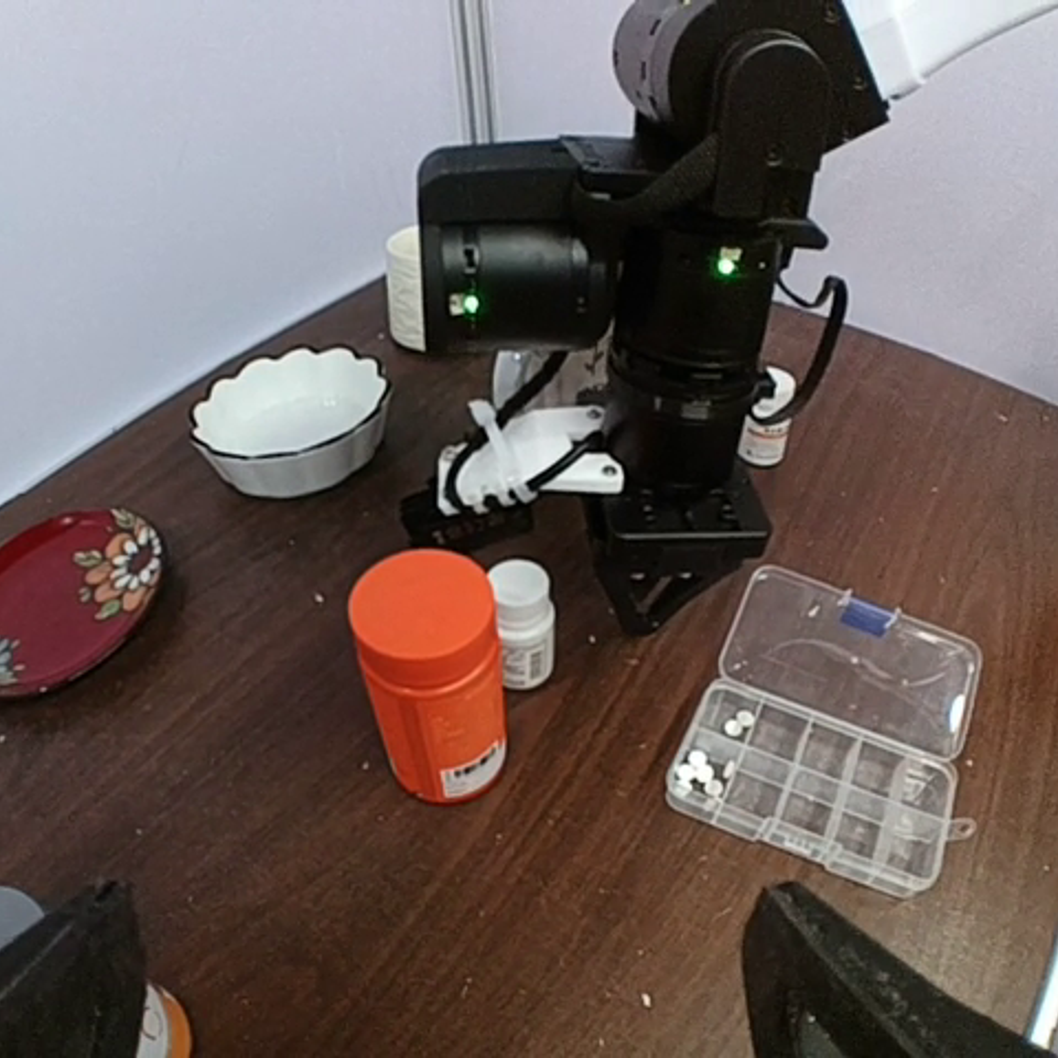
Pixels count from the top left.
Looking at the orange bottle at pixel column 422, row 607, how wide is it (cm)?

The orange bottle at pixel column 422, row 607: about 4.7 cm.

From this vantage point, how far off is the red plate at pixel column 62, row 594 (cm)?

Depth: 42.9 cm.

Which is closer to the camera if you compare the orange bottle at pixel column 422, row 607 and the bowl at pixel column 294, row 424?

The orange bottle is closer.

